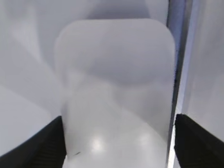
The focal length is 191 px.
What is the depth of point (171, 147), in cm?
18.0
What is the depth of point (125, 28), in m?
0.10
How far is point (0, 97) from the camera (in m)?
0.14
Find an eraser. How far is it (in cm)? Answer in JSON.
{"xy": [116, 98], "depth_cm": 11.3}
